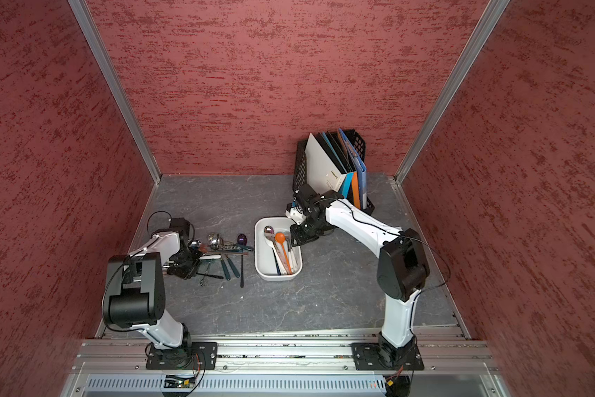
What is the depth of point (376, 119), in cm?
103.1
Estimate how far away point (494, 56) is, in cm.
75.6
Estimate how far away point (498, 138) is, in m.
0.739
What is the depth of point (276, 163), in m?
1.216
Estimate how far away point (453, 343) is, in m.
0.790
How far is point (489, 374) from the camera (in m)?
0.733
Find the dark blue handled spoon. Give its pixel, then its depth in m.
(268, 230), 1.014 m
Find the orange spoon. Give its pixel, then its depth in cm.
(280, 237), 99.5 cm
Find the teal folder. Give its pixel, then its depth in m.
(346, 177), 0.826 m
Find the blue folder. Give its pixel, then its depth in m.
(362, 169), 0.845 m
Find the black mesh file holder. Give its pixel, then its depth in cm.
(358, 138), 101.5 cm
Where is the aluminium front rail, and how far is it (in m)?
(451, 356), 0.773 m
